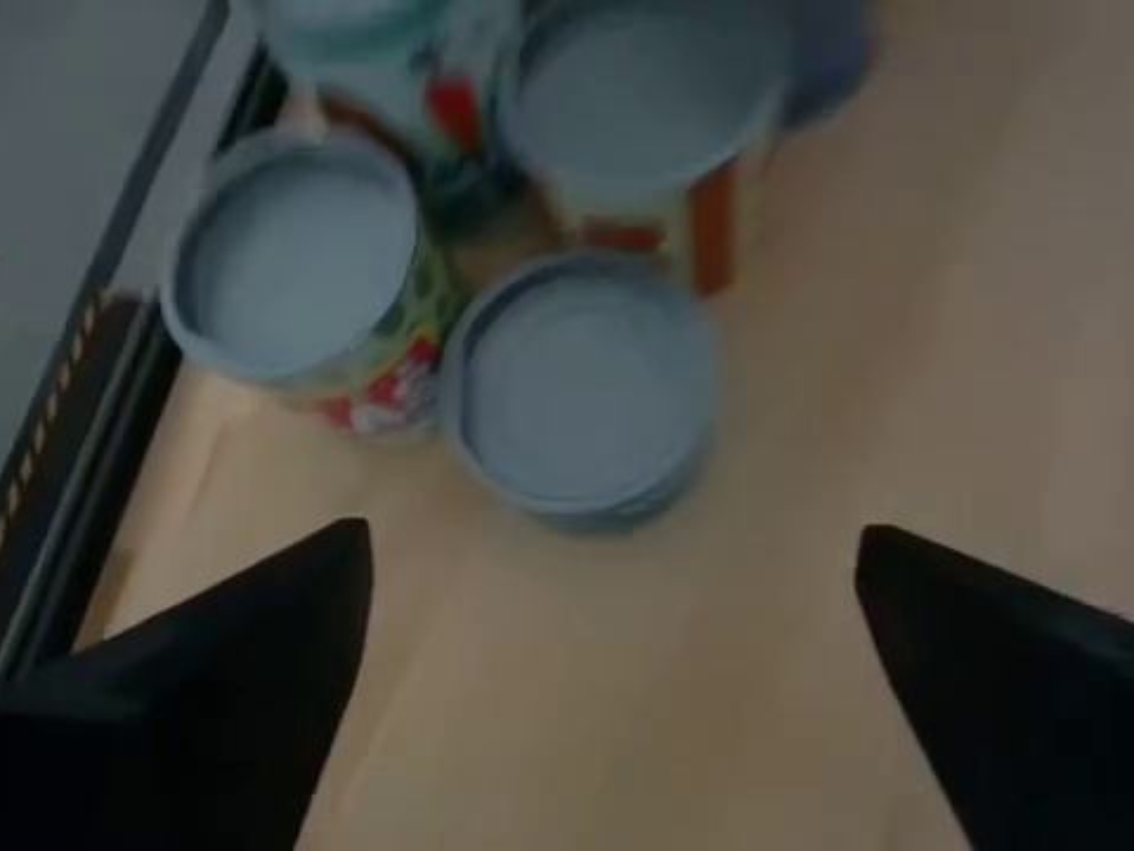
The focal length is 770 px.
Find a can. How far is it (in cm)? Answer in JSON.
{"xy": [308, 294], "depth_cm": 16.9}
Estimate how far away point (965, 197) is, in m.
0.199
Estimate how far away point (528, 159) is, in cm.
16.7
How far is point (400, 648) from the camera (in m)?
0.194
